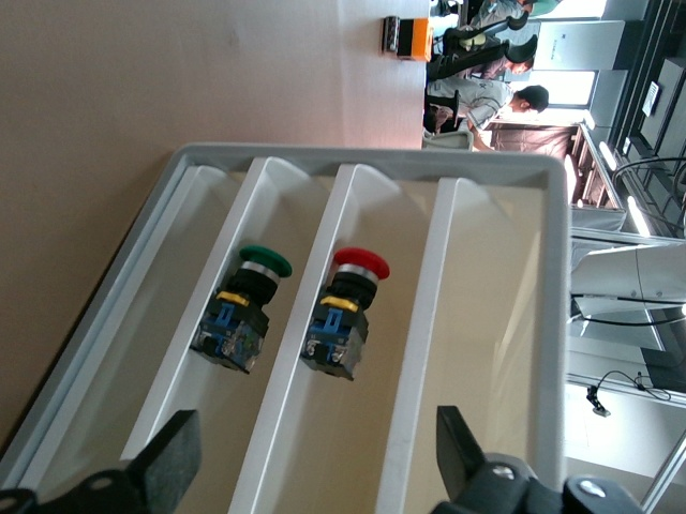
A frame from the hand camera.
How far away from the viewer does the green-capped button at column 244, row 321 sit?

249 mm

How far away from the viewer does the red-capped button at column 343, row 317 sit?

244 mm

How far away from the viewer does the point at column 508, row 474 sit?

103 mm

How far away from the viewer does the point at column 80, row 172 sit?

259 mm

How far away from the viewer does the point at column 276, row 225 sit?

307 mm

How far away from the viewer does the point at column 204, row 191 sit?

324 mm

